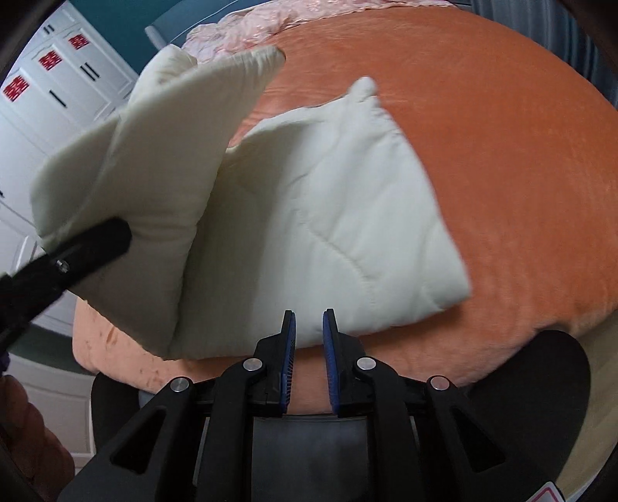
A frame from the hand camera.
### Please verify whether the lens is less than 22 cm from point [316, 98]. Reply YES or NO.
NO

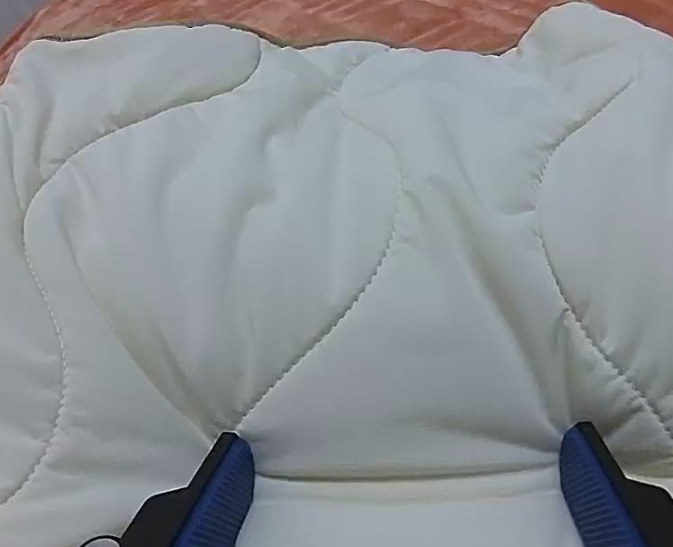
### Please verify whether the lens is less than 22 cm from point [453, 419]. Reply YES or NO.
YES

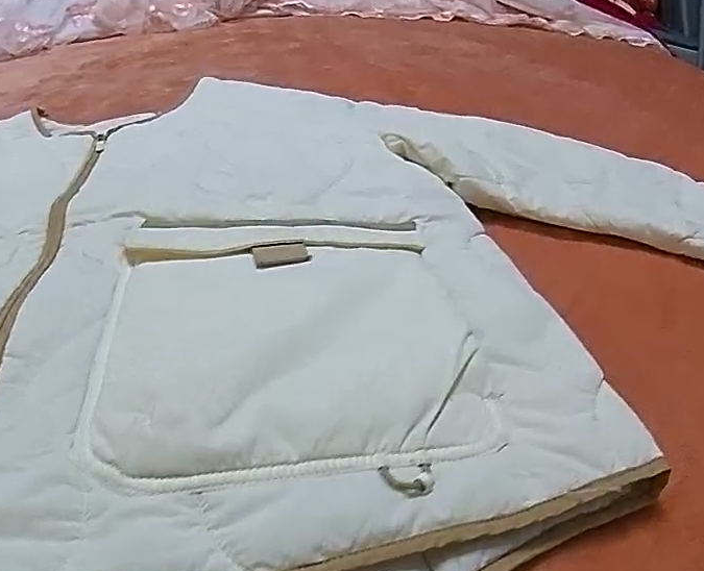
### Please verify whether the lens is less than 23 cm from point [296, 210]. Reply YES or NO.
NO

